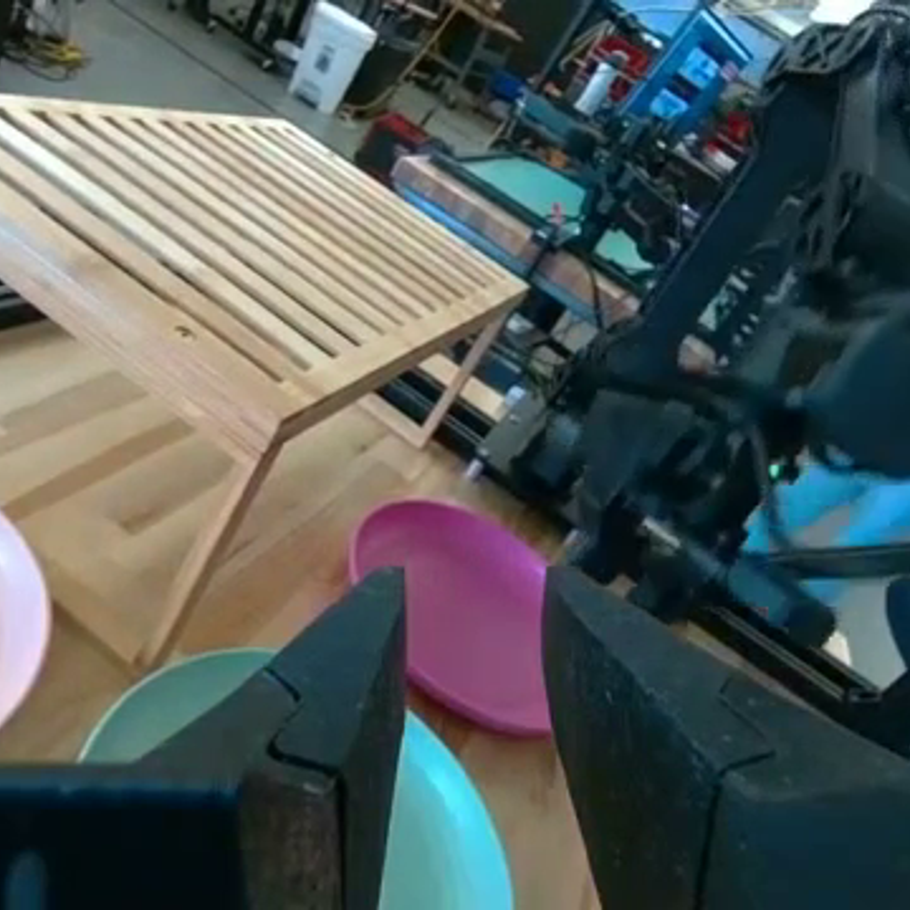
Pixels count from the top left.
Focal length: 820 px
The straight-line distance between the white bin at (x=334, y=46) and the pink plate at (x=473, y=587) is 514.8 centimetres.
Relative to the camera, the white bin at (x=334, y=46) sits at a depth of 499.0 centimetres.
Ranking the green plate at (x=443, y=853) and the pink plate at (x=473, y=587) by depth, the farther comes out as the pink plate.
